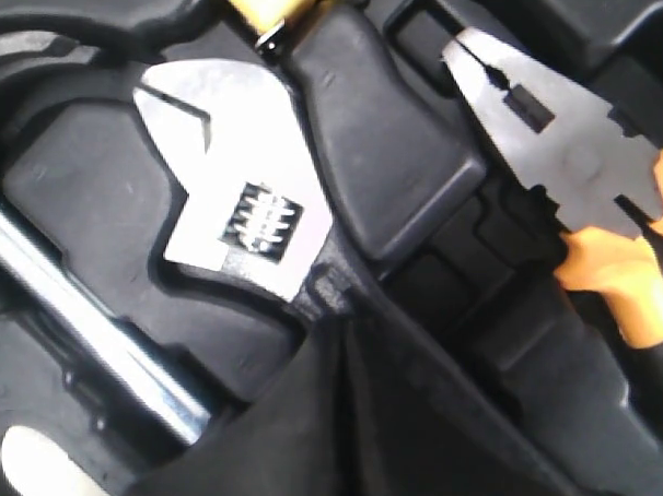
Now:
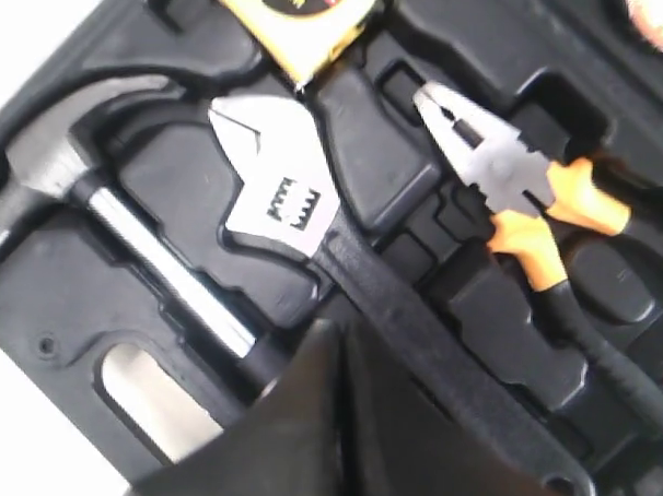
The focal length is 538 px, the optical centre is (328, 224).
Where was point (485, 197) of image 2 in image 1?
[555, 205]
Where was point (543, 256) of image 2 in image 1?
[644, 296]
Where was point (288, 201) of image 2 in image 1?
[254, 220]
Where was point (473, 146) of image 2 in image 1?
[537, 127]
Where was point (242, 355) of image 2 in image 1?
[191, 439]
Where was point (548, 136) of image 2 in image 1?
[652, 108]
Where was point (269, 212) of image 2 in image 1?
[227, 236]
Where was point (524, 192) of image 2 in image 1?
[617, 199]
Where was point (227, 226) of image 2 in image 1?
[164, 256]
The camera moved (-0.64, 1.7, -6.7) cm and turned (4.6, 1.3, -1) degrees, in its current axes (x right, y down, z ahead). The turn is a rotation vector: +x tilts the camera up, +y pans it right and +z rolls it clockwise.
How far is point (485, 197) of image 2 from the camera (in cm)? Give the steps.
Same point in image 1: (555, 205)
Lens distortion: small
With the camera's turn undone = (555, 205) rotated by (-4.6, -1.3, 1) degrees = (541, 252)
Shift in x = 541 − 485 = 56 px
Pixels from centre = 541 − 328 = 213 px
Depth = (focal length × move right − pixels from centre × move ahead) / shift = (538 × (-0.64) − 213 × (-6.7)) / 56 = (-344.32 − (-1427.1)) / 56 = 1082.78 / 56 = 19.3 cm
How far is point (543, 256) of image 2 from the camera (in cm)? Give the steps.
Same point in image 1: (644, 296)
Lens distortion: small
With the camera's turn undone = (644, 296) rotated by (-4.6, -1.3, 1) degrees = (631, 345)
Shift in y = 345 − 256 = 89 px
Pixels from centre = 345 − 224 = 121 px
Depth = (focal length × move down − pixels from centre × move ahead) / shift = (538 × 1.7 − 121 × (-6.7)) / 89 = (914.6 − (-810.7)) / 89 = 1725.3 / 89 = 19.4 cm
